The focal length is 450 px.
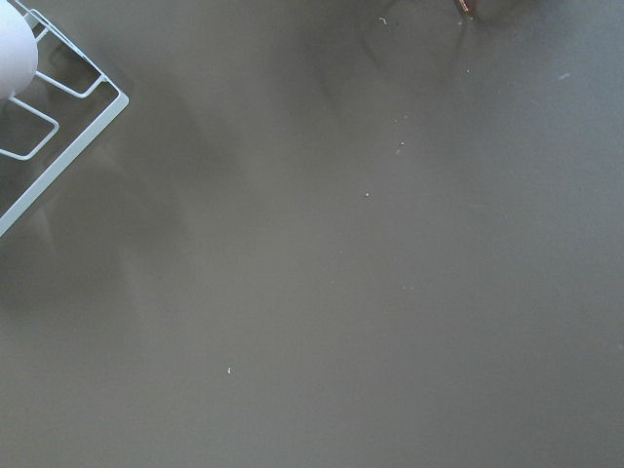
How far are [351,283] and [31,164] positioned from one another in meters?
0.293

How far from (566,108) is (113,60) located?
37.5cm

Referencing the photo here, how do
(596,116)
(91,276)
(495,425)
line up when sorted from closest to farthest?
(495,425) < (596,116) < (91,276)

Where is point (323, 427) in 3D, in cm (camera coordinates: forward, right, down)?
(33.0, 0.8, 13.9)

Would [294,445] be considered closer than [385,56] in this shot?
Yes

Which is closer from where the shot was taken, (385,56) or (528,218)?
(528,218)

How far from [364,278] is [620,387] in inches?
7.41

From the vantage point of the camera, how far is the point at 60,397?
0.359 m

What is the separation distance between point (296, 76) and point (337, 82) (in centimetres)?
3.4

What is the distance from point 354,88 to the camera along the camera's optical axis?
36.5 centimetres

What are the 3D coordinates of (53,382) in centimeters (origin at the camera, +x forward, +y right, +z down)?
(36.2, -20.8, 11.7)

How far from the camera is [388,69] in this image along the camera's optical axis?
36.4cm

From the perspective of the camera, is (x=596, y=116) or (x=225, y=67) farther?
(x=225, y=67)

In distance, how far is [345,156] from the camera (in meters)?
0.358

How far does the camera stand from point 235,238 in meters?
0.360

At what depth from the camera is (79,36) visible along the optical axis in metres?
0.406

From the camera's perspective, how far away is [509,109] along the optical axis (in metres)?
0.346

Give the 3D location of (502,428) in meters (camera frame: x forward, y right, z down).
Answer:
(0.313, 0.131, 0.133)

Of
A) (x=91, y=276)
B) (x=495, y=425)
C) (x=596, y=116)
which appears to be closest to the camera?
(x=495, y=425)

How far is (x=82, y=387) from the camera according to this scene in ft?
1.176

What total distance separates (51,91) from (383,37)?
29.2cm

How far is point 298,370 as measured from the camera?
339 millimetres

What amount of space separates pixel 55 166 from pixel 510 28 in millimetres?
387
